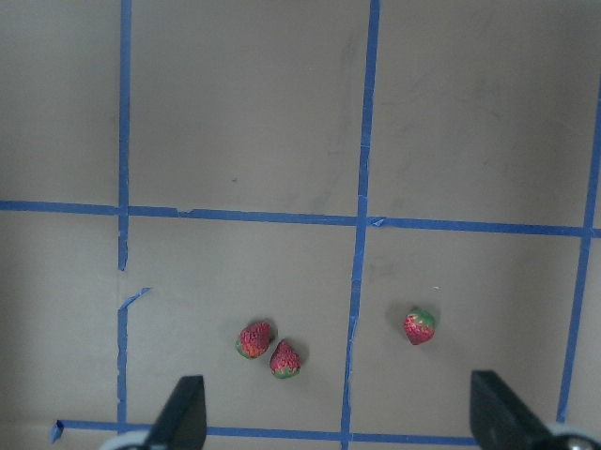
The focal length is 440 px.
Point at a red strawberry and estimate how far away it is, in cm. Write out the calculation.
Position in the image: (420, 323)
Edges: (412, 310), (427, 340)
Size in the image = sqrt((427 - 412)^2 + (340 - 310)^2) = 34 px
True size: about 3.3 cm
Distance from the camera = focal length * true size / size in the image = 440 * 3.3 / 34 = 42.7 cm
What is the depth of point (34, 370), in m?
0.46
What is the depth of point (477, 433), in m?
0.14
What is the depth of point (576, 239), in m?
0.46
